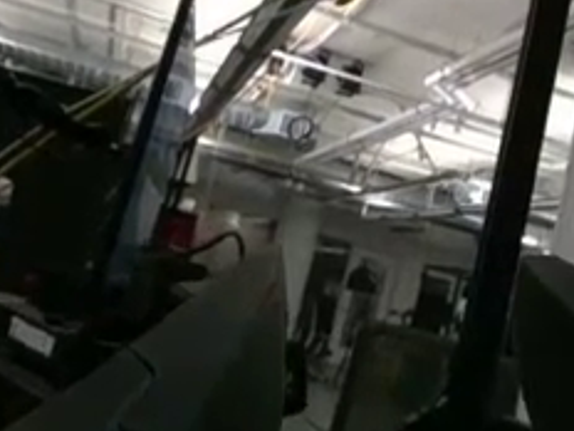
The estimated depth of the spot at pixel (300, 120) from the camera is 4.5 m.
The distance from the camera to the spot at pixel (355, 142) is 4.5 m.
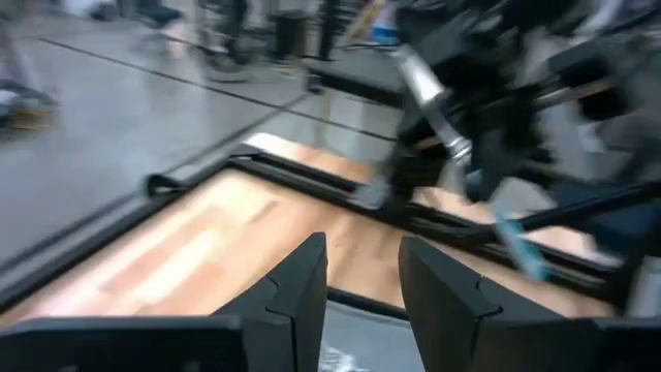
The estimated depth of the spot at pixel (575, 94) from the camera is 0.2 m.
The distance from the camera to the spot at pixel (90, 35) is 4.3 m.
